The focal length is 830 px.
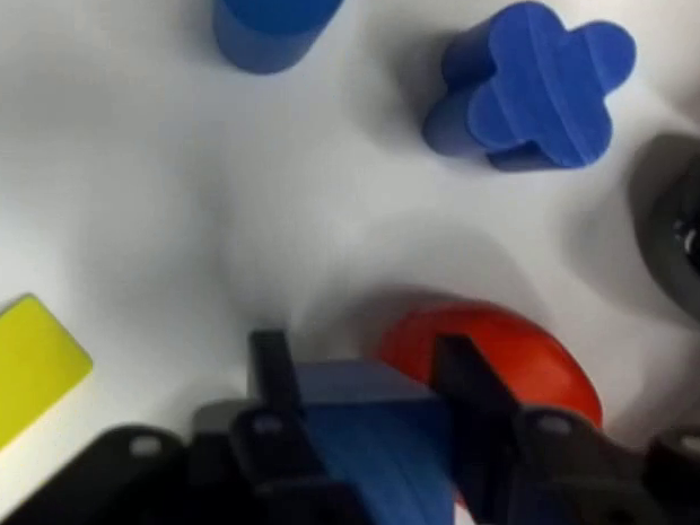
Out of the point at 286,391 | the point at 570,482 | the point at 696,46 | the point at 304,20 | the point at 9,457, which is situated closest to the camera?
the point at 570,482

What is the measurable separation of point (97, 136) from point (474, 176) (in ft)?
0.361

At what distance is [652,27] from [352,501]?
20.1cm

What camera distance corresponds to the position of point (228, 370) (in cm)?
24.5

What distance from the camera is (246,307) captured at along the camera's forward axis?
0.801 ft

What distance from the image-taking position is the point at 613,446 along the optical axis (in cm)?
13.4

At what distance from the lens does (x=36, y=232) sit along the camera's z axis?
23.1 centimetres

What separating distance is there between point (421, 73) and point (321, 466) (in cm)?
15.6

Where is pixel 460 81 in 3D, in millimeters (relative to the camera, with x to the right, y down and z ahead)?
(28, -48, 233)

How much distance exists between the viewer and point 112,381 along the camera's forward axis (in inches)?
9.39

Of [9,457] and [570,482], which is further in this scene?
[9,457]

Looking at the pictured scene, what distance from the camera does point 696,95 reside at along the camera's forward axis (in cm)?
26.0

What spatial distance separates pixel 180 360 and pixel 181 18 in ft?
0.324

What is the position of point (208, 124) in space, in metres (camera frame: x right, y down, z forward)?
(-0.041, -0.040, 0.237)

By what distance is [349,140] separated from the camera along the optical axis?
0.245 m

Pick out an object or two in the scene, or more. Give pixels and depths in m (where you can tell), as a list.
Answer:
- red block [495,350]
- blue flower-shaped block [539,90]: 0.211 m

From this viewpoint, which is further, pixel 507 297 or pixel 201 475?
pixel 507 297

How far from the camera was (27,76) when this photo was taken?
0.226 metres
